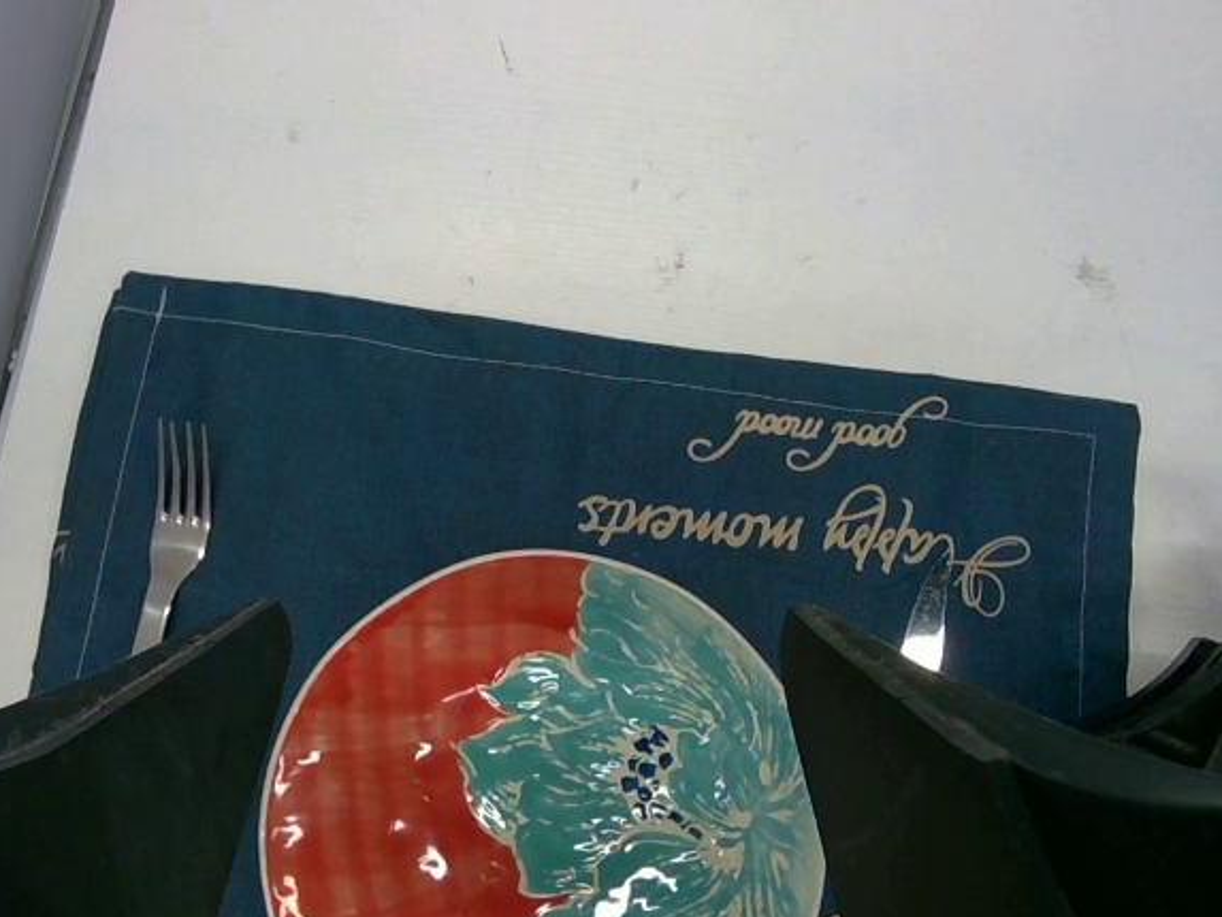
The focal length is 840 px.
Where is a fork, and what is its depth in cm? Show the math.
Location: (182, 523)
Edges: (168, 618), (190, 426)
Apparent span = sqrt((190 - 168)^2 + (618 - 426)^2) = 193 px
Actual span ≈ 8.3 cm
Depth = focal length * actual span / apparent span = 840 * 8.3 / 193 = 36.1 cm
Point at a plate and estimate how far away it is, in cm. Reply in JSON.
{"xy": [538, 800], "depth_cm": 33.1}
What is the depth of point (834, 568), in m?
0.355
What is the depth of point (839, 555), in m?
0.356
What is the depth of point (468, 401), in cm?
36.6
